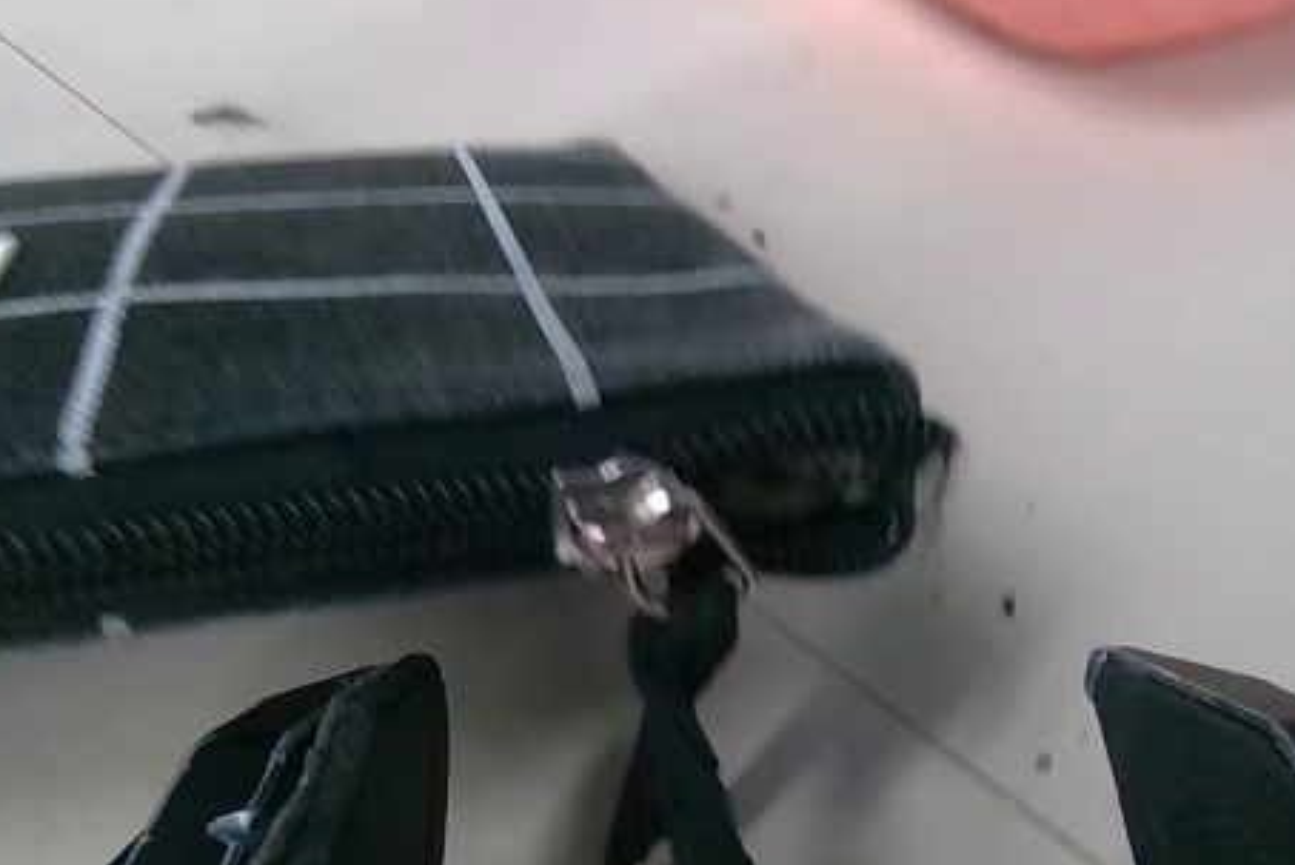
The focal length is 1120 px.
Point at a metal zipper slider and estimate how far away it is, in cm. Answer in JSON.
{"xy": [643, 518], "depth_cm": 9.4}
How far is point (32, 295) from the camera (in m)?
0.111
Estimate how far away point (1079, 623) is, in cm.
15.8
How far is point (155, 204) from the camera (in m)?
0.132
